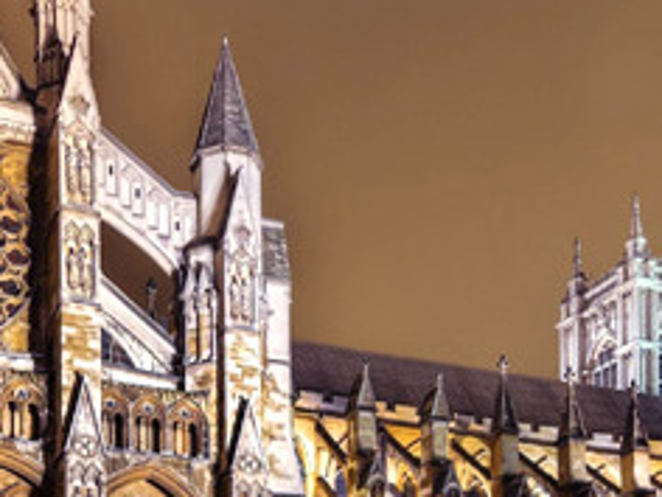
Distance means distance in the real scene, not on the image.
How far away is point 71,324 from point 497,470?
19120 millimetres

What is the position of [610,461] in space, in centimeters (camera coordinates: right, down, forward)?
(1066, 817, 6563)

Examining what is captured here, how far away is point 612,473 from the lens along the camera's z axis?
214 ft

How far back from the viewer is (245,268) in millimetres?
42833

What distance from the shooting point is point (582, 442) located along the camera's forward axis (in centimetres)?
5757

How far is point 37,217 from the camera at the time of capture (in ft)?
137

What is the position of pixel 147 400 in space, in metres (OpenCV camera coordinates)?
(-4.47, 3.68, 41.32)

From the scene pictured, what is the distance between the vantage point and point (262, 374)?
42852 millimetres

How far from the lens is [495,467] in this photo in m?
54.6

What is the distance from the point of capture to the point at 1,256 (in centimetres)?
4103

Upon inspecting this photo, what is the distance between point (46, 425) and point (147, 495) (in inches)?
126

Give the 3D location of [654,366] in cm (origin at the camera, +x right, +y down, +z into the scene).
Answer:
(1506, 552, 8037)

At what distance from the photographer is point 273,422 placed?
141 feet

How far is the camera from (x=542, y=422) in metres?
68.0

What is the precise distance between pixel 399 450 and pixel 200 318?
16474 mm
